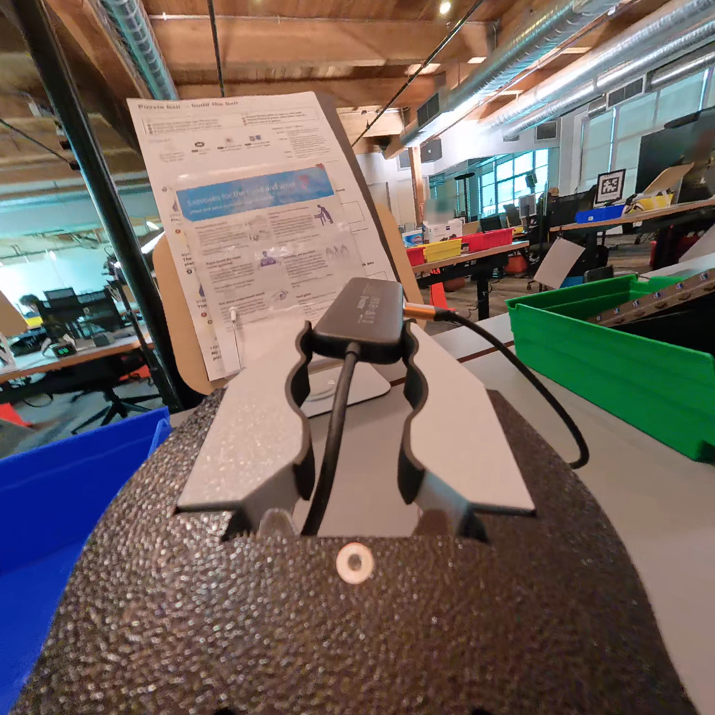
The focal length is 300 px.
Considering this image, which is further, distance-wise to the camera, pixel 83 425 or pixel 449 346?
pixel 83 425

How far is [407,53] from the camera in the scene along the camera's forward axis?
3.866 meters

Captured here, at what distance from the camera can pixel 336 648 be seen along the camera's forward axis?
0.041 m

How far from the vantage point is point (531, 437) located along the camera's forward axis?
0.078 meters

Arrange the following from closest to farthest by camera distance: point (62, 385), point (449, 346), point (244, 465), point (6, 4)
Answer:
1. point (244, 465)
2. point (449, 346)
3. point (62, 385)
4. point (6, 4)

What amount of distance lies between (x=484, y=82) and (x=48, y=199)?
6771 mm

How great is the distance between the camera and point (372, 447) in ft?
1.177

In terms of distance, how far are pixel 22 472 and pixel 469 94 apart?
5.729 meters

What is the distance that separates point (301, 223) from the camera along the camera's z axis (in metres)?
0.432

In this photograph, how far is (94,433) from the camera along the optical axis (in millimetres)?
302

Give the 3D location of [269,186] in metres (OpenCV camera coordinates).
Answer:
(-0.128, -0.248, 0.435)

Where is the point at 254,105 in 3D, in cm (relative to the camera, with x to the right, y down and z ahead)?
(-16.5, -40.3, 48.1)

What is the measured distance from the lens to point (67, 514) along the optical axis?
0.999 feet

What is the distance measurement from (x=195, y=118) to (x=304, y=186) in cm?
19.7

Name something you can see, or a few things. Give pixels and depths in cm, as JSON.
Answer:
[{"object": "blue bin", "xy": [58, 503], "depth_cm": 30.1}, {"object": "orange-collared plug", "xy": [419, 311], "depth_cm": 16.8}, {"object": "grey table", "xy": [638, 542], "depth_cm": 20.6}, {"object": "dark grey USB hub", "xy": [361, 311], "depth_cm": 14.9}, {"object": "green bin", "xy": [603, 356], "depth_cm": 31.7}]

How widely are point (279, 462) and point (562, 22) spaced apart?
4815 millimetres

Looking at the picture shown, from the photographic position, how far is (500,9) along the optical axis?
3827 mm

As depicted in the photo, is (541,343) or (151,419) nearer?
(151,419)
